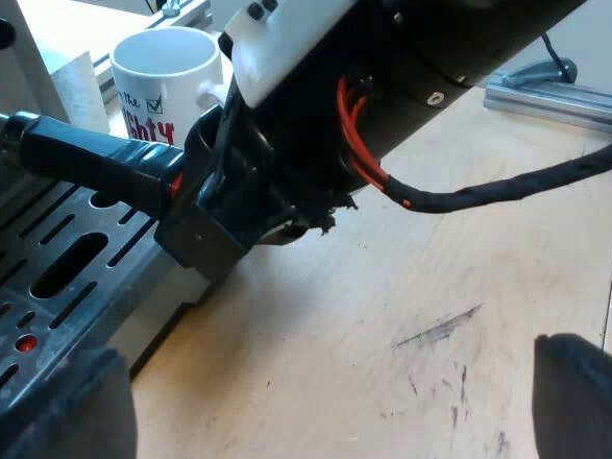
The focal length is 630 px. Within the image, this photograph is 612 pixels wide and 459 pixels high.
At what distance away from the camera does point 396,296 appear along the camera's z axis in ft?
1.380

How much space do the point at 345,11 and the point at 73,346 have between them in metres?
0.221

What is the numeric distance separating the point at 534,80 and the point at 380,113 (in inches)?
17.15

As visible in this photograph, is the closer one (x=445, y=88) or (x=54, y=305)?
(x=445, y=88)

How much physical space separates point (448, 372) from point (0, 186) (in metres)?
0.300

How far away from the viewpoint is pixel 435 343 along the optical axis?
1.285ft

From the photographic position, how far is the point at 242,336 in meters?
0.396

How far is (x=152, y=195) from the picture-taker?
263mm

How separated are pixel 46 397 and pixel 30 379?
23.5 centimetres

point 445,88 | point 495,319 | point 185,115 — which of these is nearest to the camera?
point 445,88

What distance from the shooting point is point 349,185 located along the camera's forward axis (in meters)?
0.233

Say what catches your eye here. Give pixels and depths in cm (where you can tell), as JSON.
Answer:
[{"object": "espresso machine", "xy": [22, 81], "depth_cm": 40.3}, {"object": "white mug", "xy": [167, 70]}, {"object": "wooden table", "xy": [412, 327], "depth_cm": 40.1}]

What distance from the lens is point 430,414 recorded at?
1.160 feet

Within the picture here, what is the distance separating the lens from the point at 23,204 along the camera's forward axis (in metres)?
0.402

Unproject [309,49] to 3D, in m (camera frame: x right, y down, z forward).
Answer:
(0.001, -0.056, 0.198)

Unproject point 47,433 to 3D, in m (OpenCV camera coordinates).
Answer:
(-0.035, 0.028, 0.087)

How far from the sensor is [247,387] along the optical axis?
1.204 ft

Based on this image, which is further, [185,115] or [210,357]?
[185,115]
